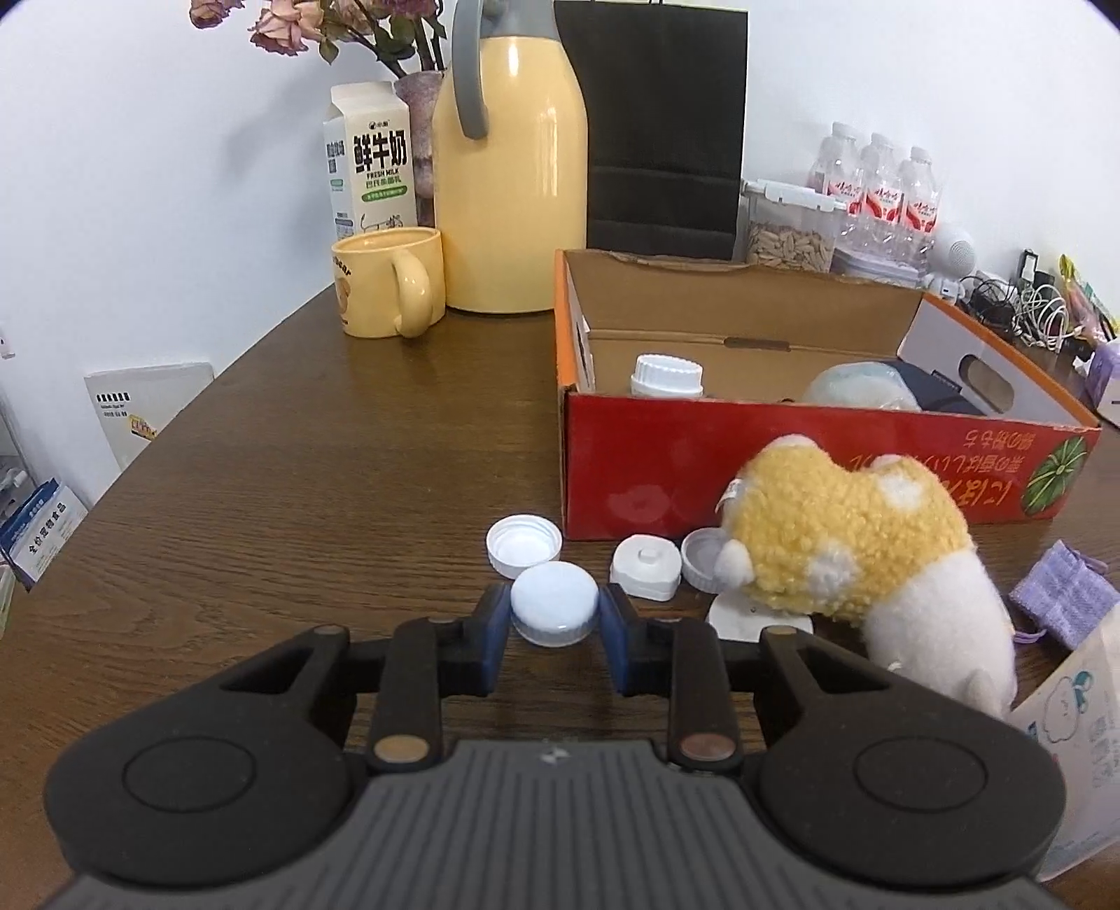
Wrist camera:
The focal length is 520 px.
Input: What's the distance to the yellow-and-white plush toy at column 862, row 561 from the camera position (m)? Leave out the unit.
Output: 0.15
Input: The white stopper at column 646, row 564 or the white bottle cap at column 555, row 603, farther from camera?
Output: white stopper
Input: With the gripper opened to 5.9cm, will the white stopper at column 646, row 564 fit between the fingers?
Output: yes
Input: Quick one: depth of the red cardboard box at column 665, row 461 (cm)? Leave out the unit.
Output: 19
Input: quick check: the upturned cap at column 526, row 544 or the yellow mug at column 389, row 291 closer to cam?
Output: upturned cap
